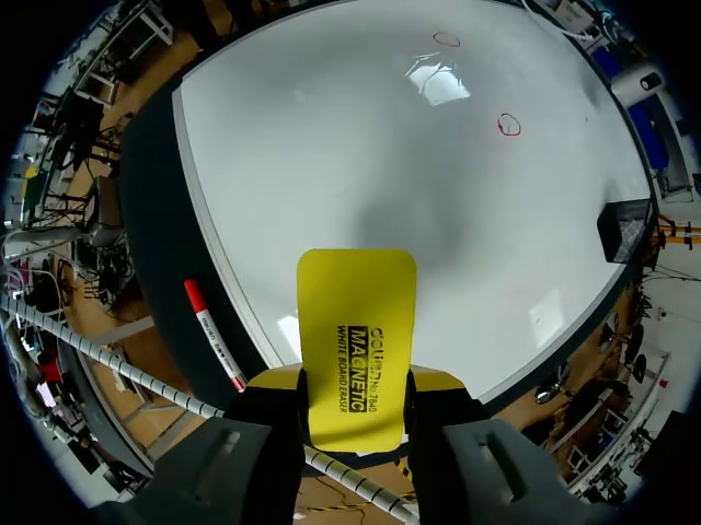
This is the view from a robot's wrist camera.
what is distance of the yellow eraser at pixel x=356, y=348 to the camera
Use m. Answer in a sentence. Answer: The estimated depth of the yellow eraser at pixel x=356, y=348 from the camera is 0.087 m.
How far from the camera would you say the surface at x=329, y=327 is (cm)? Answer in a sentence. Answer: The surface at x=329, y=327 is at a depth of 8.7 cm.
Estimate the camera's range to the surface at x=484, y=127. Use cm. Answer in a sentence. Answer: The depth of the surface at x=484, y=127 is 18.2 cm.
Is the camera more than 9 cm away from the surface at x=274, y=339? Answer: Yep.
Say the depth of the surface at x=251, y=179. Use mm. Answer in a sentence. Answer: Relative to the camera, the surface at x=251, y=179 sits at a depth of 194 mm.
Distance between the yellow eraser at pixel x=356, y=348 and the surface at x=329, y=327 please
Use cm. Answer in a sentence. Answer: The segment joining the yellow eraser at pixel x=356, y=348 and the surface at x=329, y=327 has a length of 1.4 cm.
